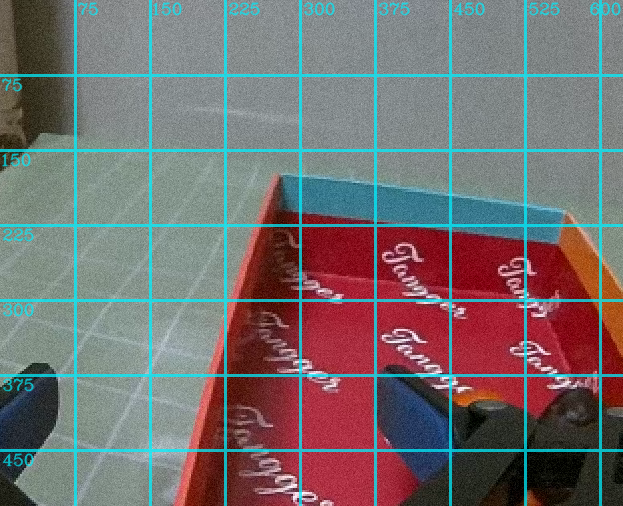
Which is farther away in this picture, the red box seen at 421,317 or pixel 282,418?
red box seen at 421,317
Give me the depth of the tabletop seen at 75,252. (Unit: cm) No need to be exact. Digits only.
34
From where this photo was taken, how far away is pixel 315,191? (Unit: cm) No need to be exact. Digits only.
32
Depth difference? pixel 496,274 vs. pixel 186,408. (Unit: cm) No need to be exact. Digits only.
9
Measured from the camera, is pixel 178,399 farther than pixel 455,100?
no
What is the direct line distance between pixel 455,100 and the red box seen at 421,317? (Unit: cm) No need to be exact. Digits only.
27
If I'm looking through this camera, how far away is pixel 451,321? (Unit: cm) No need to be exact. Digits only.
31
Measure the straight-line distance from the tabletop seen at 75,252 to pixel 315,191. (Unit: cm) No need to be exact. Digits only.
15
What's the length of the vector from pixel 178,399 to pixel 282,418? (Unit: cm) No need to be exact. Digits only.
4
